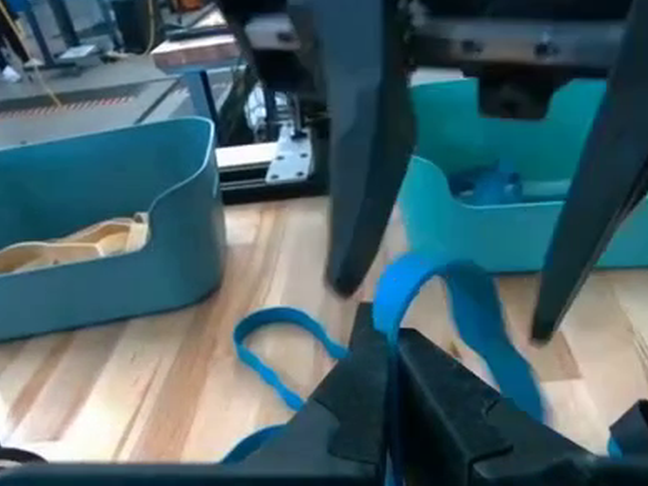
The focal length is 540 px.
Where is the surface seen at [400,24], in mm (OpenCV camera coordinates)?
(21, -60, 149)

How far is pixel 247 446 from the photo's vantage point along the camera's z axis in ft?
1.099

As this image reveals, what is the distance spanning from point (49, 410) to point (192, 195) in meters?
0.192

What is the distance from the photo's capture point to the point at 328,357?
1.323 ft

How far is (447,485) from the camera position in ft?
0.219

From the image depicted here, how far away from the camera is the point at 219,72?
169.1cm

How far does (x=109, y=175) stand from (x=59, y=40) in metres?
5.474

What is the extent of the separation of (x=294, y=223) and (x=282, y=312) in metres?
0.163

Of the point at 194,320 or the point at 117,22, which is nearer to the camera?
the point at 194,320

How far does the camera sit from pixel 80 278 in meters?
0.438

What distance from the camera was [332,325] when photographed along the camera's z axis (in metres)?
0.433

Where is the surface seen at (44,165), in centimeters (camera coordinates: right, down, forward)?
(-28.7, -7.9, 56.5)

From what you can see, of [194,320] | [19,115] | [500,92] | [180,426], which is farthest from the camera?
[19,115]

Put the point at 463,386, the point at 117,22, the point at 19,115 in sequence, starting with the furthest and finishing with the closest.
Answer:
the point at 117,22
the point at 19,115
the point at 463,386

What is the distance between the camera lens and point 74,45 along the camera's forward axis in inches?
204.50

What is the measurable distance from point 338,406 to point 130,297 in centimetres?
42.2

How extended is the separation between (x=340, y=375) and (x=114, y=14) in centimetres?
596.1

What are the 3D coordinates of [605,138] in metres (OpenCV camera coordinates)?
(0.059, -0.022, 0.111)

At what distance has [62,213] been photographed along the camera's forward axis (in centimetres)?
59.0

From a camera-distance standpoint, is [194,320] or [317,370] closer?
[317,370]

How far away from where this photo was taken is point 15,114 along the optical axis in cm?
438.0

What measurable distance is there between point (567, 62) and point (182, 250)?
356 millimetres

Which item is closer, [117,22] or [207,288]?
[207,288]
